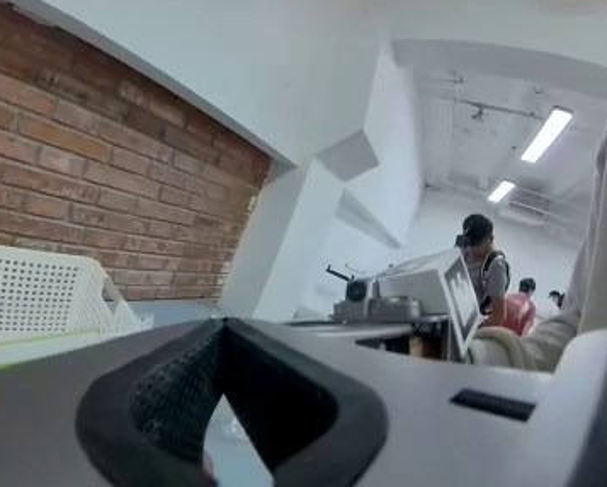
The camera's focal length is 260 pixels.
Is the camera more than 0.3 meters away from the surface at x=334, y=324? No
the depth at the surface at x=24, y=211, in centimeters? 35.9 centimeters
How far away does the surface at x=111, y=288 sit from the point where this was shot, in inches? 15.5 inches
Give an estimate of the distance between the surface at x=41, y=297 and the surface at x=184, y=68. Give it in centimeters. 61.1 centimeters
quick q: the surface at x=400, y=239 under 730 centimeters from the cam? Yes
